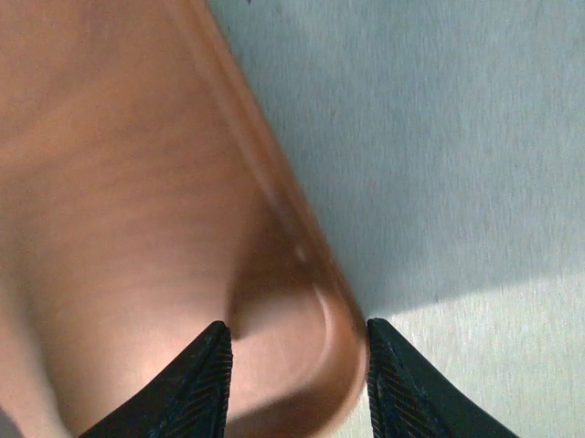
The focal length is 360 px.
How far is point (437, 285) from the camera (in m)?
0.098
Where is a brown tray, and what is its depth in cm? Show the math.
Position in the image: (159, 214)
Opposite edges: (8, 218), (313, 218)
Apparent size = 313 - 8 = 305 px
Actual size ~ 7.9 cm
Distance = focal length * actual size / apparent size = 360 * 7.9 / 305 = 9.3 cm
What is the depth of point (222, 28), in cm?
8.1
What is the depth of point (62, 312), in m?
0.098
